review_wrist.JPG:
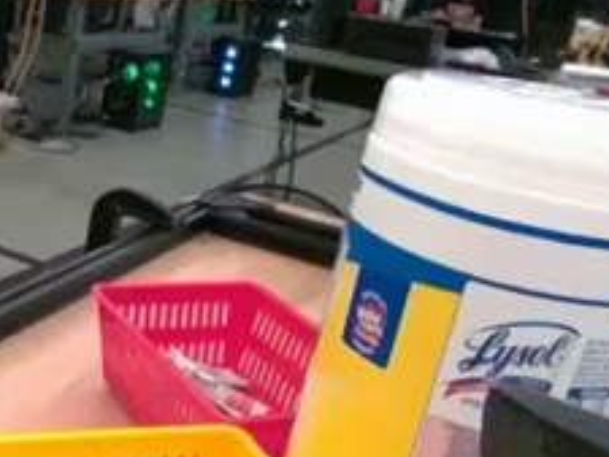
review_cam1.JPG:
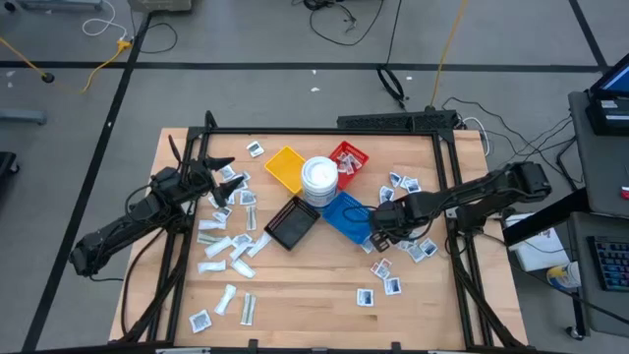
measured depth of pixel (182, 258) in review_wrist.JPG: 73.6 centimeters
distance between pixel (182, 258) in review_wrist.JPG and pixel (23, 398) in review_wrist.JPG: 29.1 centimeters
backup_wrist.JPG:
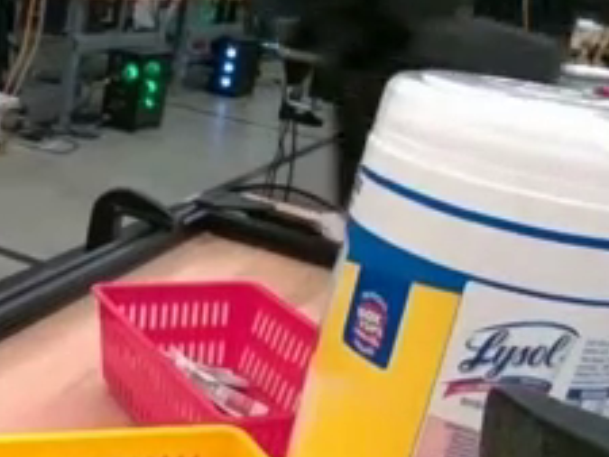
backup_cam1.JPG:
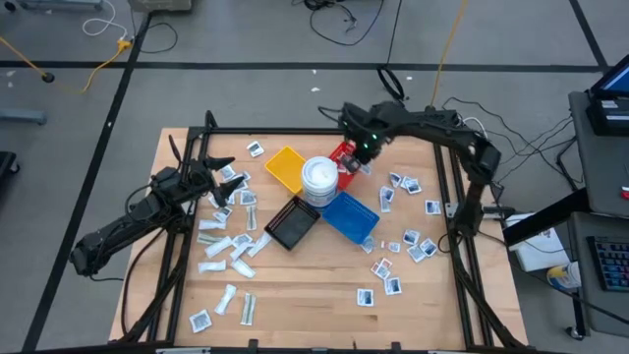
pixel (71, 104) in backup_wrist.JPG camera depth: 374.0 centimeters
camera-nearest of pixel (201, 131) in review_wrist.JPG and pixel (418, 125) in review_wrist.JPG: pixel (418, 125) in review_wrist.JPG
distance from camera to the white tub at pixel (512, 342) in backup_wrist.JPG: 27.2 centimeters
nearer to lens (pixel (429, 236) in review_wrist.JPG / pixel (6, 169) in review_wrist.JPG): pixel (429, 236) in review_wrist.JPG
